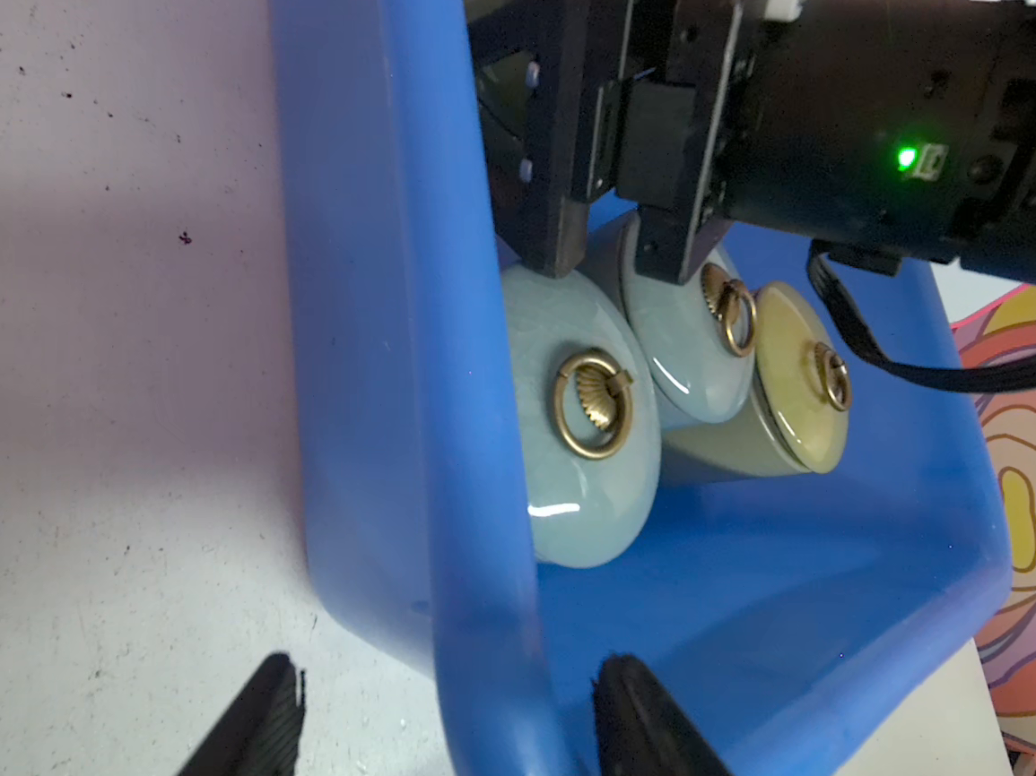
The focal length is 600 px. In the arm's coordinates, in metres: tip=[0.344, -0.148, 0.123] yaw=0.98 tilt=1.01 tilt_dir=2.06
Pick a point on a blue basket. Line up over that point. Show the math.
Blue basket: at (834, 624)
Spot straight below the gripper: (446, 689)
Error right in the picture ≈ 0.158 m
Error up in the picture ≈ 0.006 m
Picture right, in the arm's axes = (cos(yaw), sin(yaw)) = (cos(0.98), sin(0.98)) = (0.557, 0.830)
Picture up, in the arm's axes = (-sin(yaw), cos(yaw)) = (-0.830, 0.557)
Move = error right * picture right + error up * picture up = 0.158 * (0.557, 0.830) + 0.006 * (-0.830, 0.557) = (0.083, 0.134) m
Goal = tip + move = (0.344, -0.148) + (0.083, 0.134) = (0.427, -0.014) m
Length of the move = sqrt(0.083^2 + 0.134^2) = 0.158 m
Already lined up (within 0.02 m)? 0.158 >= 0.02, so no
